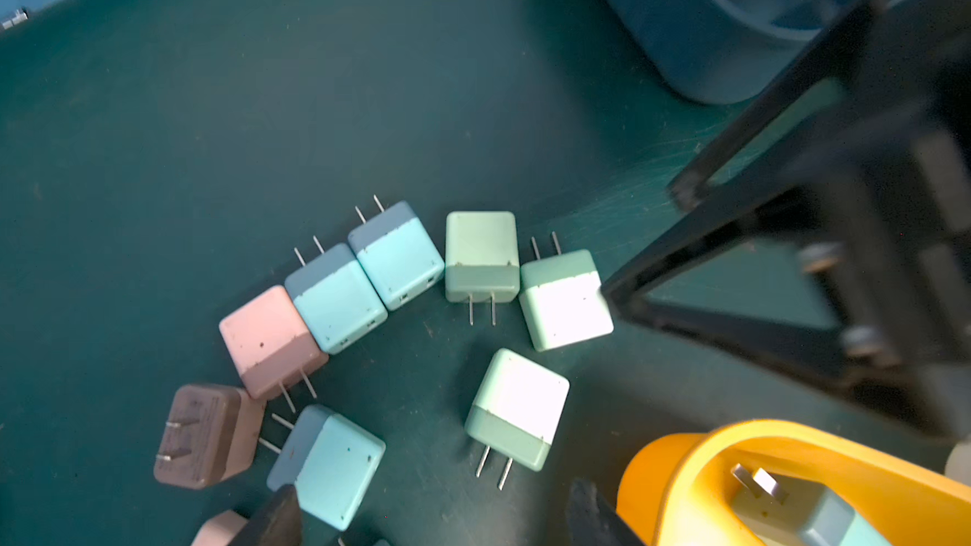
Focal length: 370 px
What's the planar correction from the current tool axis to the blue bin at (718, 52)? Answer in a sentence. Answer: Depth aside, aligning with the blue bin needs a move of 16.0 cm right and 9.7 cm up.
Give the along-axis distance from the fingertip plane to the blue bin. Answer in a sentence. Answer: Along where the gripper points, the separation between its tips and the blue bin is 17.6 cm.
